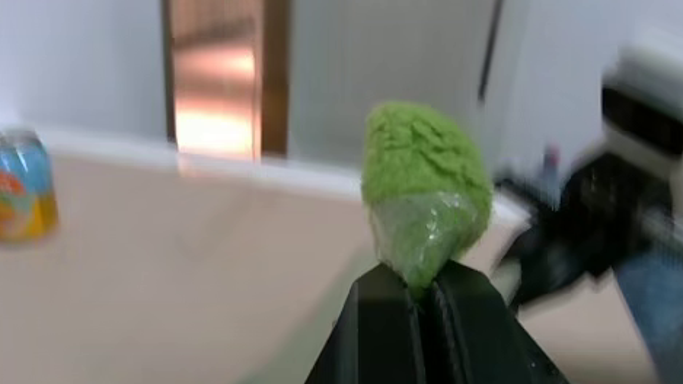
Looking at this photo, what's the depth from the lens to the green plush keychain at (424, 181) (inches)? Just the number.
3.5
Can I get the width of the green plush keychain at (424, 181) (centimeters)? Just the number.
2.0
